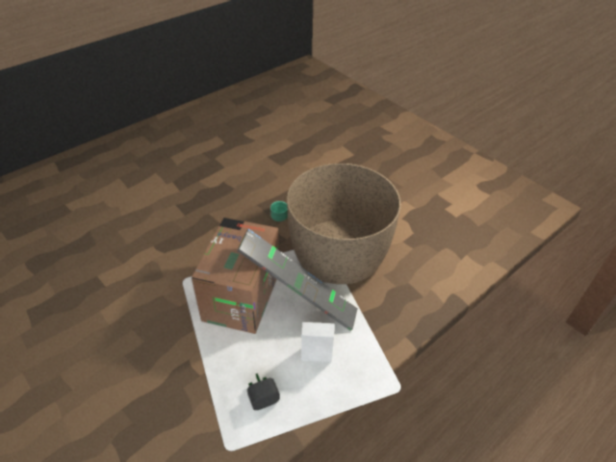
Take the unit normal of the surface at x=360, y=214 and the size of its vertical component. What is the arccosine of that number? about 77°
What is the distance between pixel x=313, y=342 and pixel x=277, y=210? about 349 mm
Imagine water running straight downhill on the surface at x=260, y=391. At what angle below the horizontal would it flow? about 1°
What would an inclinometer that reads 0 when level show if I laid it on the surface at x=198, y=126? about 0°
